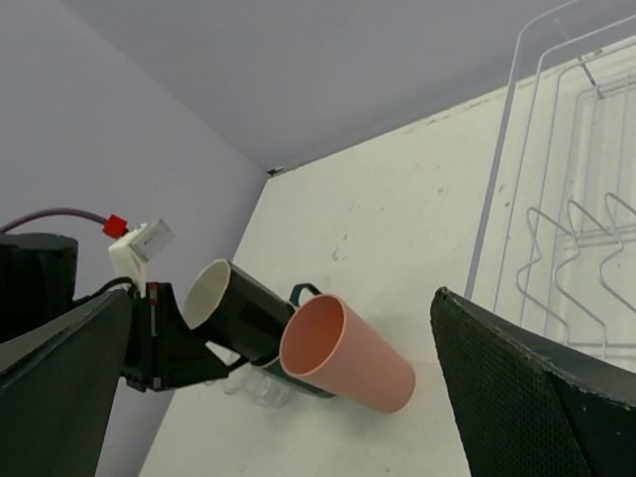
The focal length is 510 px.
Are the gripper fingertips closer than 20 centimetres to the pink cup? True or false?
False
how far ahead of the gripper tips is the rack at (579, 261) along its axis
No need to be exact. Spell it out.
Nineteen centimetres
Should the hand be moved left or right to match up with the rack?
Right
